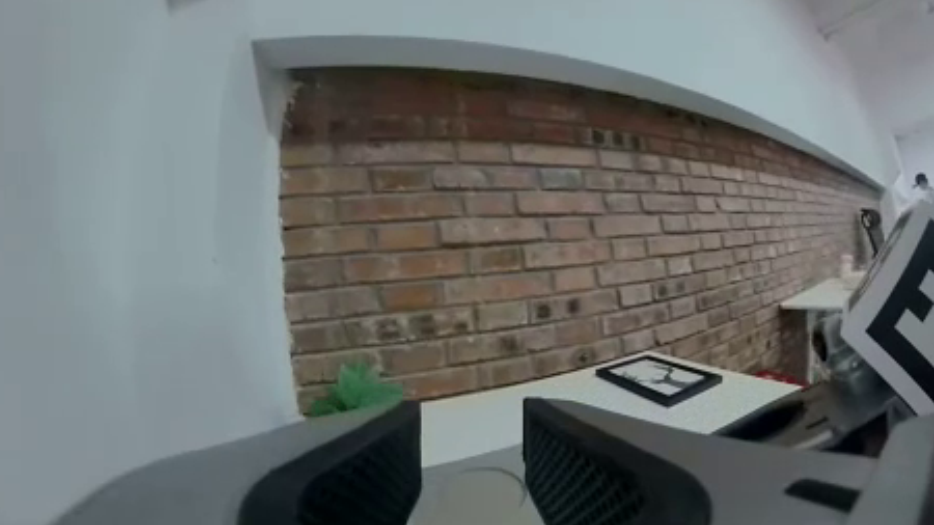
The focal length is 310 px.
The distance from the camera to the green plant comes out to 18 inches.
